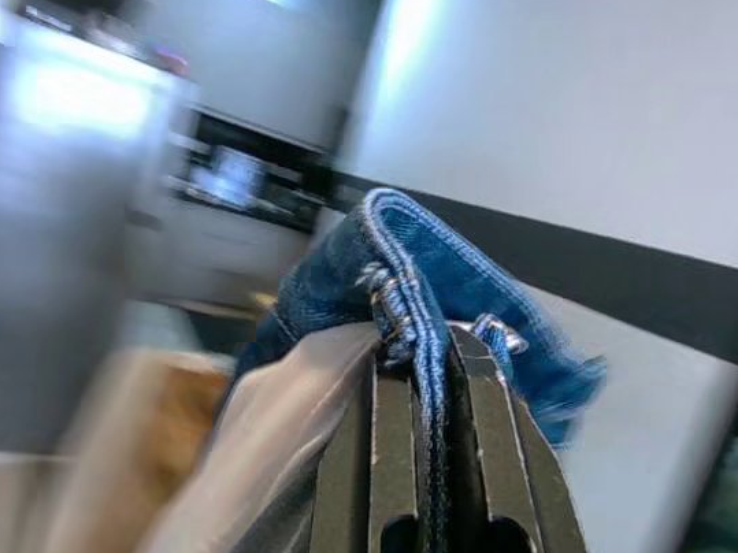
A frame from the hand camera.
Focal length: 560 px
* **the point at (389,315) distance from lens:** 9.6 cm
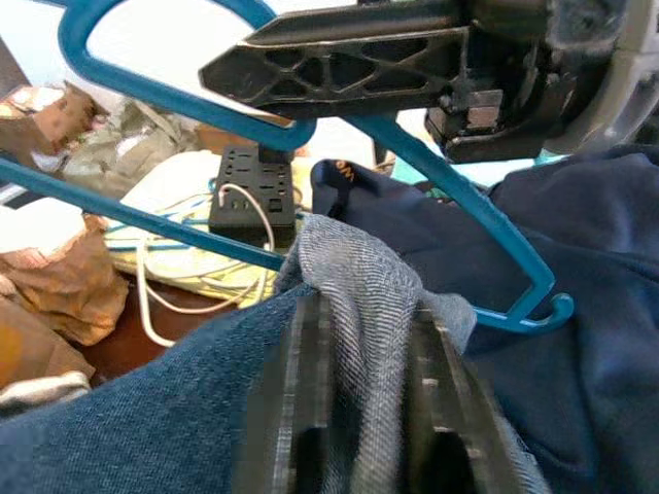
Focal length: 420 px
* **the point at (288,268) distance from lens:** 13.1 cm
